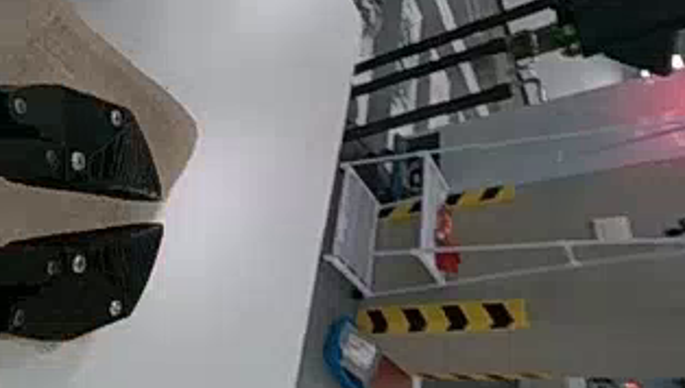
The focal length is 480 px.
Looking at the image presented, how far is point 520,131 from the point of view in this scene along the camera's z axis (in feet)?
8.436

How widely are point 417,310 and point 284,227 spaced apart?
6.075 feet

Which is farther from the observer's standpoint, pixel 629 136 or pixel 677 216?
pixel 629 136

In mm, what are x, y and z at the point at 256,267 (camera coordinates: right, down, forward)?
(-85, 72, 459)

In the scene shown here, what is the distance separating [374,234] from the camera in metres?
2.556

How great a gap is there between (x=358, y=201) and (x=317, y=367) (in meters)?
0.865

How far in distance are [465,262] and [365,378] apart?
706 mm

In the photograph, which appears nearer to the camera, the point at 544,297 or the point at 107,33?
the point at 107,33

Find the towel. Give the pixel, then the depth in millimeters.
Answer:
(114, 81), 328 millimeters

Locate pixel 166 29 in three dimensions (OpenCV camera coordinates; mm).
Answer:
(-153, -143, 409)

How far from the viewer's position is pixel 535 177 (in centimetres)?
237.8

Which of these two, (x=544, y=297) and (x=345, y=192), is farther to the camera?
(x=345, y=192)

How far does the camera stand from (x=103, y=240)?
0.503 feet

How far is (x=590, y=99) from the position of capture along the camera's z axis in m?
2.509

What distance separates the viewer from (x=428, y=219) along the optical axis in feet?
6.836

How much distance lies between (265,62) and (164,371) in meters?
0.349

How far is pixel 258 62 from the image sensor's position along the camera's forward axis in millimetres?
528

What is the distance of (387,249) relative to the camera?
2535mm
